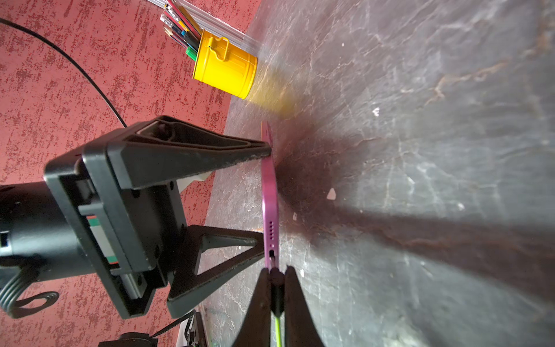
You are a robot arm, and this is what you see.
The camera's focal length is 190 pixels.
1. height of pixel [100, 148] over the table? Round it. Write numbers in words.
Thirteen centimetres.
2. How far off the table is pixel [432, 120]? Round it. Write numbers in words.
Zero centimetres.
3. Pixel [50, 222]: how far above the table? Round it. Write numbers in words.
Fifteen centimetres.
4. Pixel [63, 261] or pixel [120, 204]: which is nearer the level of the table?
Pixel [120, 204].
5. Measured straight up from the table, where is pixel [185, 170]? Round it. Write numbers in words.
Ten centimetres.
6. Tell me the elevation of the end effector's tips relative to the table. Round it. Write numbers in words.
Five centimetres.
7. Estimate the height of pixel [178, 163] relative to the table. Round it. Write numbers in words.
Ten centimetres.
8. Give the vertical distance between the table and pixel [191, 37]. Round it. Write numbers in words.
Thirteen centimetres.
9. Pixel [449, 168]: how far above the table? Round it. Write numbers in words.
Zero centimetres.
